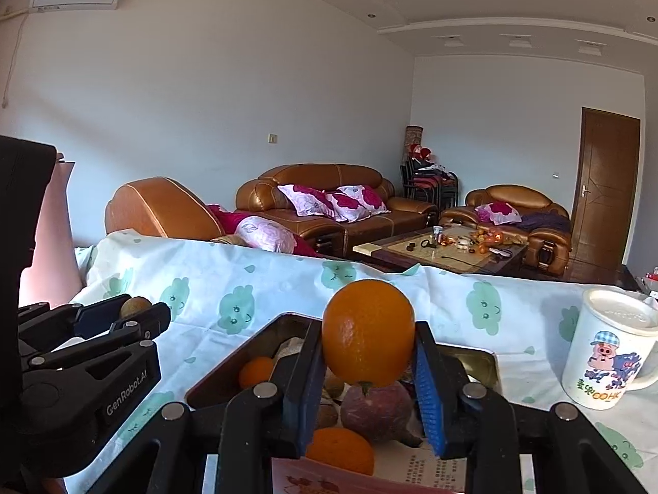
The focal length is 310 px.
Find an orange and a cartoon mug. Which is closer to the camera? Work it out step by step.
Orange: at (369, 318), depth ≈ 10.1 cm
Cartoon mug: at (618, 330), depth ≈ 19.1 cm
Compare the depths: 10.1 < 19.1
Answer: orange
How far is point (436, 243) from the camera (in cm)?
200.5
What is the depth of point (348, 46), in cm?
321.6
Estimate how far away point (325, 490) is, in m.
0.13
